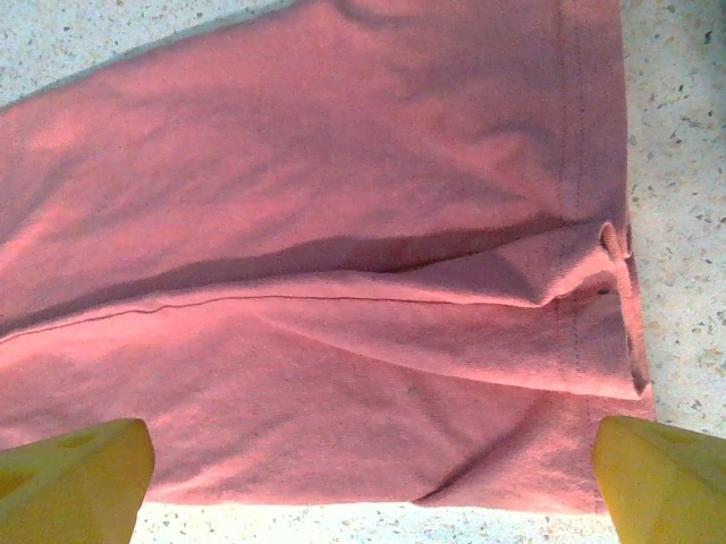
Point x=487, y=439 appears at a camera distance of 18.5 centimetres.
From where the picture was taken, point x=65, y=512 is about 7.0 centimetres away.
In this image, point x=170, y=230 is behind point x=540, y=491 by roughly 5.5 centimetres.
Point x=540, y=491 and point x=487, y=439 sit about 2.8 centimetres from each other.
The distance from point x=170, y=230 to point x=242, y=270 is 5.0 centimetres.
Comparing how far point x=687, y=269 and point x=242, y=270 are from the camera, the farther is point x=242, y=270.
